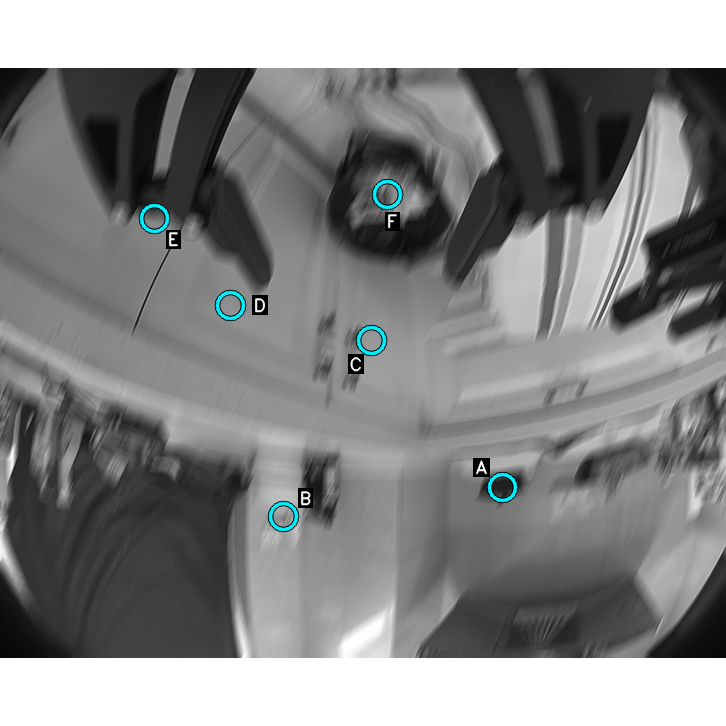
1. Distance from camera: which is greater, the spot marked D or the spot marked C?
spot marked C
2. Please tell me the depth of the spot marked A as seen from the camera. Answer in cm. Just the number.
76.8
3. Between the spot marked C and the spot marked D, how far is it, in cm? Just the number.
36.5
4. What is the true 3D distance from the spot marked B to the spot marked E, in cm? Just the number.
104.7
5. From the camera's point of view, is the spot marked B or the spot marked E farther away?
spot marked B
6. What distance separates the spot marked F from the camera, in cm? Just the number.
56.9
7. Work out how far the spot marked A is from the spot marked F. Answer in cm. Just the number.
94.1
